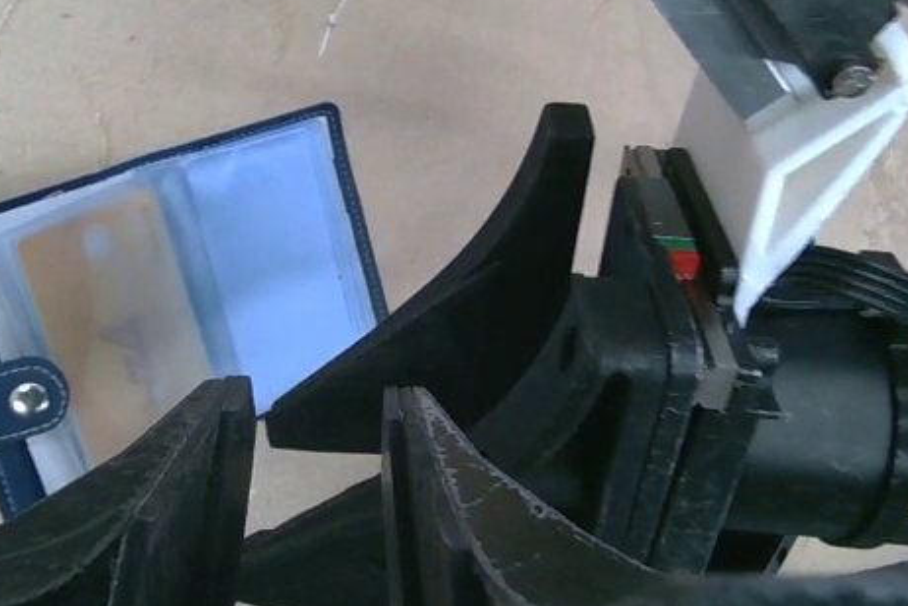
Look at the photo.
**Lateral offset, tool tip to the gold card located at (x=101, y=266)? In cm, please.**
left: 7.2 cm

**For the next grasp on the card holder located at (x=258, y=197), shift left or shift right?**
left

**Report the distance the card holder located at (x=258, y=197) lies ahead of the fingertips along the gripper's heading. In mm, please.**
133 mm

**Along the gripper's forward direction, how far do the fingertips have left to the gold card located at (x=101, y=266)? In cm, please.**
9.0 cm

